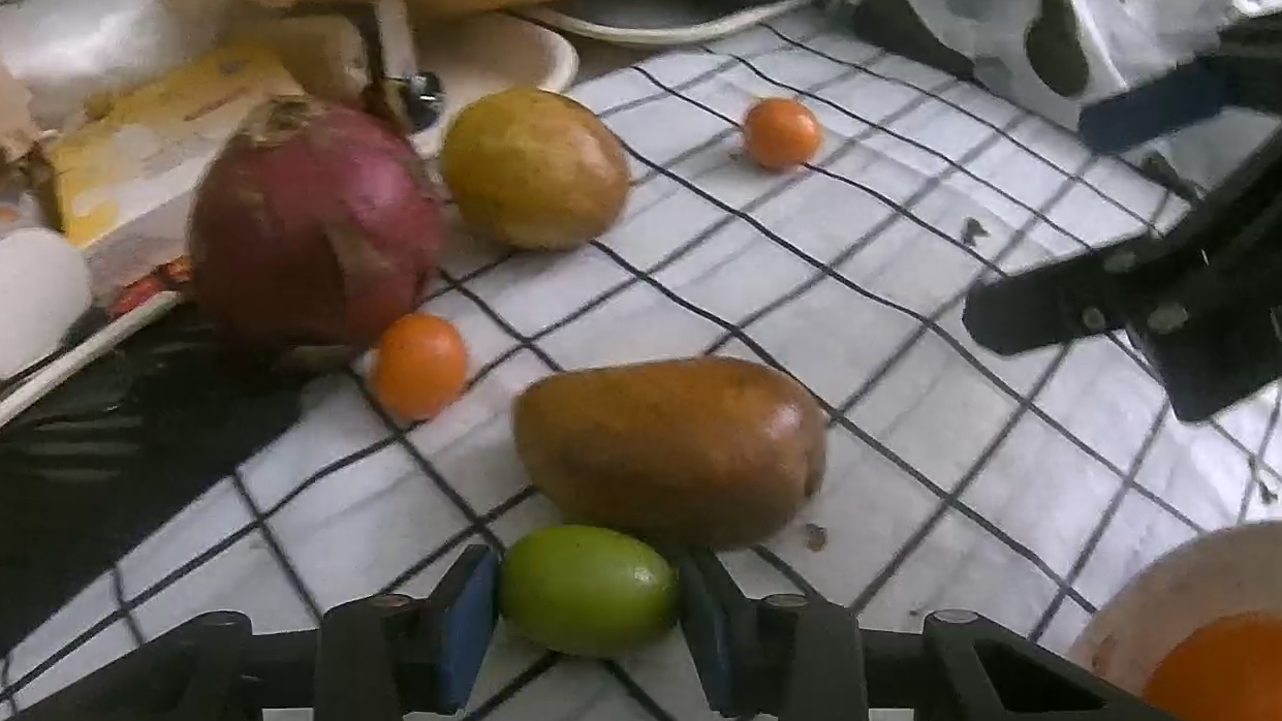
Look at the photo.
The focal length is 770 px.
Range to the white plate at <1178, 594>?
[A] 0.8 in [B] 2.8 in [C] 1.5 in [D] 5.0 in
D
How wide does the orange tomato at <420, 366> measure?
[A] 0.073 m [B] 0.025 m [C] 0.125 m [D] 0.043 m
B
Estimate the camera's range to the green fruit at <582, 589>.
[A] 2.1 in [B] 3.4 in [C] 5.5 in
C
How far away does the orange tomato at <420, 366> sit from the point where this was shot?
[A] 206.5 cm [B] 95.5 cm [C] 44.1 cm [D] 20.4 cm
D
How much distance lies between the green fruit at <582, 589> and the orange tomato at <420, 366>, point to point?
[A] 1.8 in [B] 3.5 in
B
